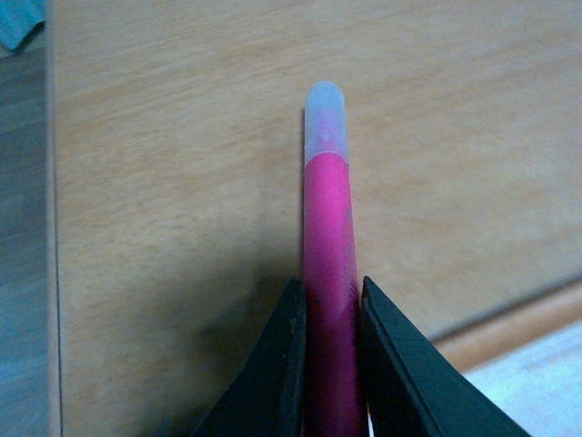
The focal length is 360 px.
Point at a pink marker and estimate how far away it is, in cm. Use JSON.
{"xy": [334, 404], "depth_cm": 7.7}
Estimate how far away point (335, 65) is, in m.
0.177
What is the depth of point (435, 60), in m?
0.176
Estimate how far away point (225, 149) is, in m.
0.152
